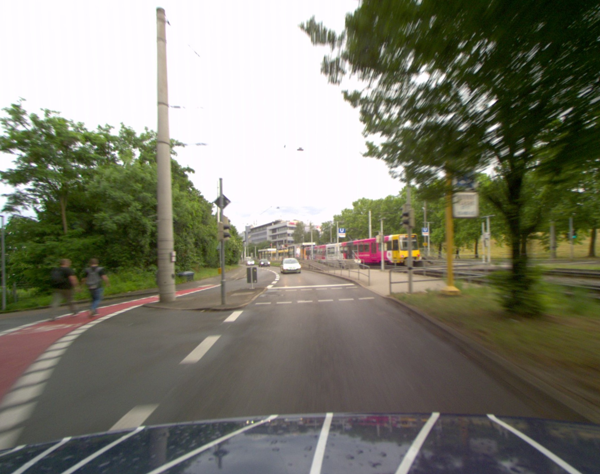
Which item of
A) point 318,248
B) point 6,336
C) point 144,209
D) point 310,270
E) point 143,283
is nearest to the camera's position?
point 6,336

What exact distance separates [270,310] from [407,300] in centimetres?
422

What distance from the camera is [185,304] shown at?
12353 millimetres

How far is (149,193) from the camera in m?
22.4

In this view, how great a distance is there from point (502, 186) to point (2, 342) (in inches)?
463

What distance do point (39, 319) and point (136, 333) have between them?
20.7ft

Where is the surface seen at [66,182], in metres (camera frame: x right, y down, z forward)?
(-15.30, -3.53, 22.78)

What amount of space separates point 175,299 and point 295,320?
9.13 metres

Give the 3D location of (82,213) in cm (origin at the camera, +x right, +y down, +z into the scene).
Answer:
(-1707, -178, 2704)

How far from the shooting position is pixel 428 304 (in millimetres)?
8300

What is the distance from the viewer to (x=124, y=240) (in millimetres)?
21834

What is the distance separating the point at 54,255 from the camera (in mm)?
25752

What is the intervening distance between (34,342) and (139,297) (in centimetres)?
1109

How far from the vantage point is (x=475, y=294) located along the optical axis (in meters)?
9.50

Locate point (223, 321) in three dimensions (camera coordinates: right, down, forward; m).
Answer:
(-1.96, 2.26, 8.44)

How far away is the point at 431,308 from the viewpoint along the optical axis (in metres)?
7.74

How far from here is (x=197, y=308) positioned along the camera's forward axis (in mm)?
11144

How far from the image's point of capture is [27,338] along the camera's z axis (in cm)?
818

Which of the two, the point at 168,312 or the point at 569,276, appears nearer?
the point at 168,312

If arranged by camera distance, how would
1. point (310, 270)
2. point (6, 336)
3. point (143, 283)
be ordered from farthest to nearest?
point (310, 270) > point (143, 283) > point (6, 336)

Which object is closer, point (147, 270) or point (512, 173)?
point (512, 173)

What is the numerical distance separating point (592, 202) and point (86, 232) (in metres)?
44.1
